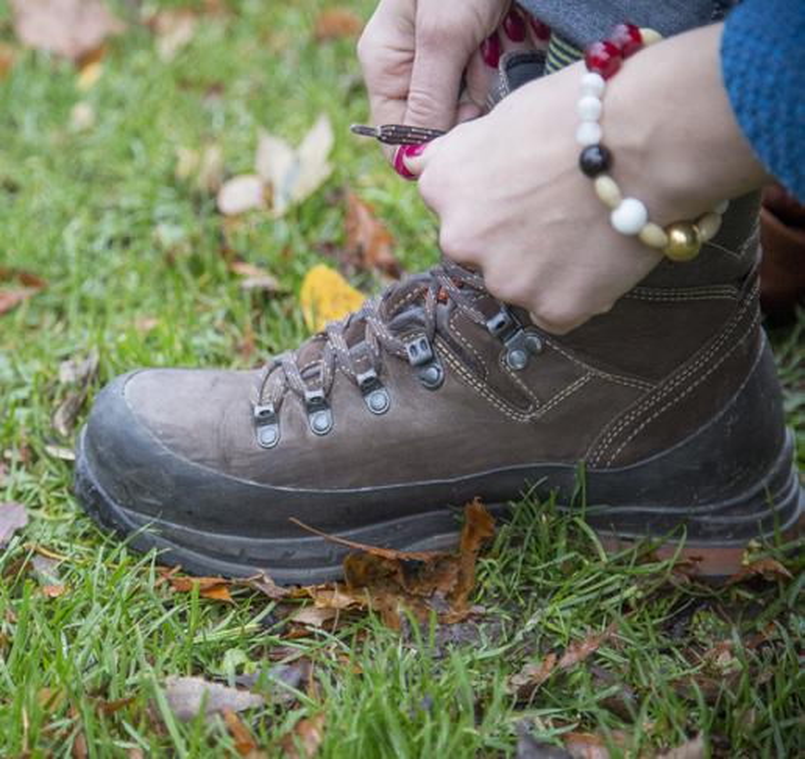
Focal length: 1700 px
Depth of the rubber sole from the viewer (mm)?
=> Around 674 millimetres.
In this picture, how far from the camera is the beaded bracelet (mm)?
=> Around 526 millimetres.
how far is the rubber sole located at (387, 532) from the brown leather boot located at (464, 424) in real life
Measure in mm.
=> Around 56 millimetres.
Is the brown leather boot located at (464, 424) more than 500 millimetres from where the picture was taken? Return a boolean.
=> True
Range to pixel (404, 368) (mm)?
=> Around 656 millimetres.
